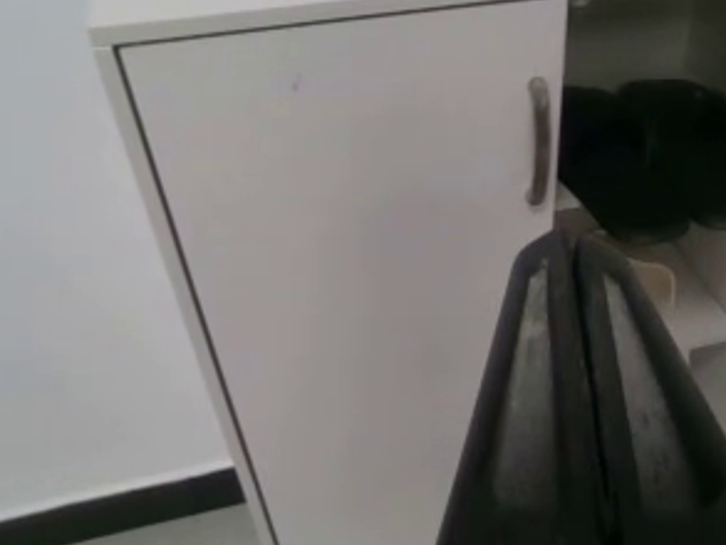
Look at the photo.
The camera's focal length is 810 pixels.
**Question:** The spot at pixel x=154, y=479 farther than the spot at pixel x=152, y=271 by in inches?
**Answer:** about 8.5 inches

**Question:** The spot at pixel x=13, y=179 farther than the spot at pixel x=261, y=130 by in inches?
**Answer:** about 13.3 inches

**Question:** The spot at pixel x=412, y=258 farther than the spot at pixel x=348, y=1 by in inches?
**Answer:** about 5.0 inches

